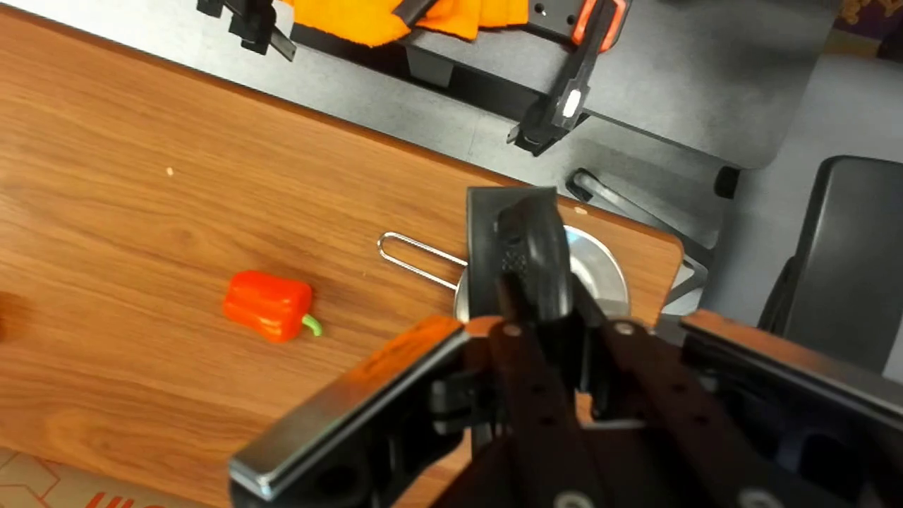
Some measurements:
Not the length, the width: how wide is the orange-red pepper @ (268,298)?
about 4.4 centimetres
